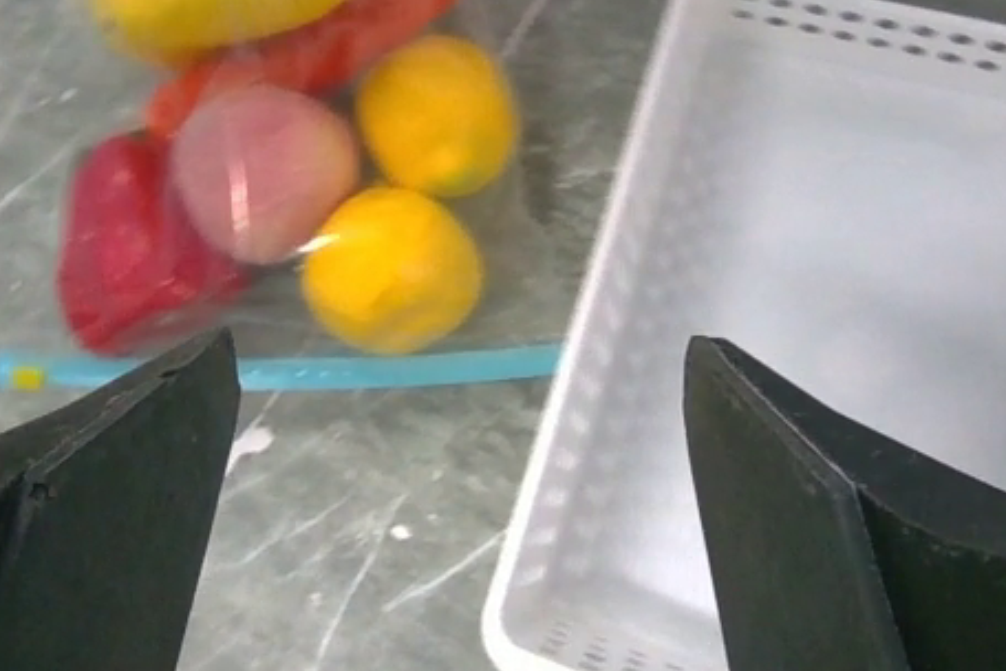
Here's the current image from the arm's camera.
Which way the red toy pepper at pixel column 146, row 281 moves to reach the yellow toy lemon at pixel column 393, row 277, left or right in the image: right.
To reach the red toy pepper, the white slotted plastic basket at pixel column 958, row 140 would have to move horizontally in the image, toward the left.
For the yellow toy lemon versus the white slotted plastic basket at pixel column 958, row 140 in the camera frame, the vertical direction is down.
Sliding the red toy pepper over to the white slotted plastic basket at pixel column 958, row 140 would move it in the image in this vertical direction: up.
